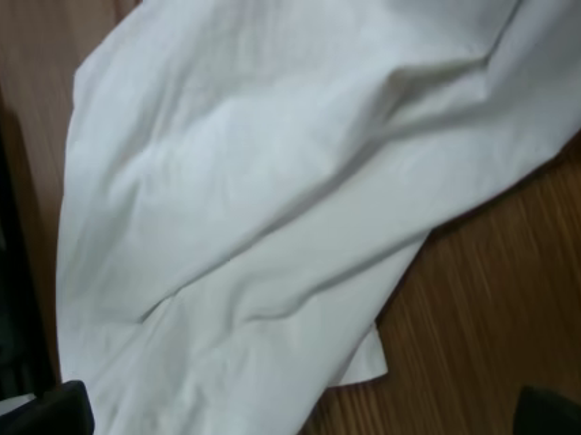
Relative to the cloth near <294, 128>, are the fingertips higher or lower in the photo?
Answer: lower
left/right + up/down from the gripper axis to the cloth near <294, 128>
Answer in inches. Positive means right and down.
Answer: -0.5, -1.0
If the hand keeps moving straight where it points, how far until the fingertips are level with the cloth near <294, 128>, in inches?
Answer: 7.5
